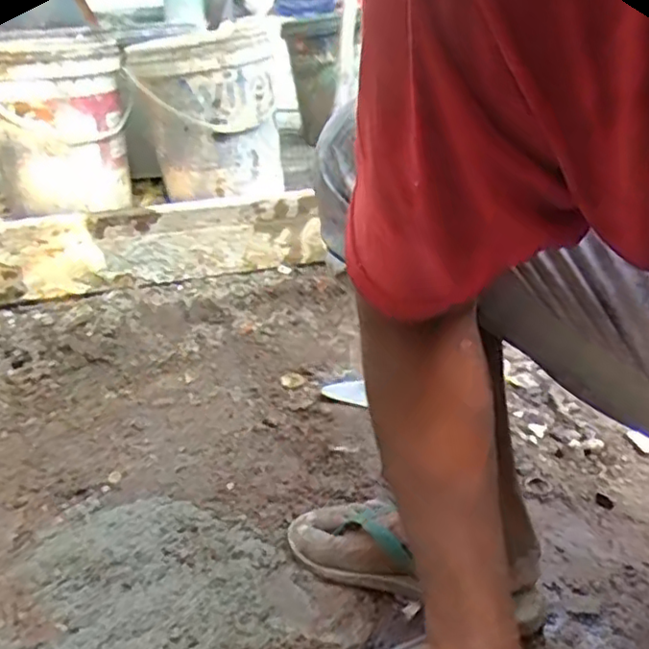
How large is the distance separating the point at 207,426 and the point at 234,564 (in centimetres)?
30.7

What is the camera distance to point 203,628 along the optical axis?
25.22 inches

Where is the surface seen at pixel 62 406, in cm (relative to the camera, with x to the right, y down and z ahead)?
(-39.8, 12.5, 101.2)

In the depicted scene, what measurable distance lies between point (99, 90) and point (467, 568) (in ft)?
3.973

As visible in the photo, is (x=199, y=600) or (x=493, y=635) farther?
(x=199, y=600)

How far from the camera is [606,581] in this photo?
0.713m

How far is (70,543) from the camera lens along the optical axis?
2.421ft

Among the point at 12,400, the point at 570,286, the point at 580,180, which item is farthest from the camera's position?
the point at 12,400

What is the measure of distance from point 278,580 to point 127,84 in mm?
1205

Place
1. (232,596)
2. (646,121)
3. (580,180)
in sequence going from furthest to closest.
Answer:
(232,596) → (580,180) → (646,121)

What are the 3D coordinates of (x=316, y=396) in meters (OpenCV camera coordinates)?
(-0.013, 0.112, 1.032)

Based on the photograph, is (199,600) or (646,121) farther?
(199,600)

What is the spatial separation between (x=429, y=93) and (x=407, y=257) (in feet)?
0.341

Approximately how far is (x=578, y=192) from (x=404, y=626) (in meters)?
0.524

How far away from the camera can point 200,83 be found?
132.1 centimetres

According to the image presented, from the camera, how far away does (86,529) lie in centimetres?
76.9

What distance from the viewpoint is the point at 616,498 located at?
83.1 centimetres

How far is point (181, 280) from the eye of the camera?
3.789 ft

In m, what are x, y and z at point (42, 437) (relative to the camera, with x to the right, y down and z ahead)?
(-0.404, 0.162, 0.955)

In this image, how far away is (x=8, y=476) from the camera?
879 millimetres

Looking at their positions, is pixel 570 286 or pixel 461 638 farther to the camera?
pixel 570 286

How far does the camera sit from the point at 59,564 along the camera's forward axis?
0.714 meters

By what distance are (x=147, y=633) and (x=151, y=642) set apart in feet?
0.074
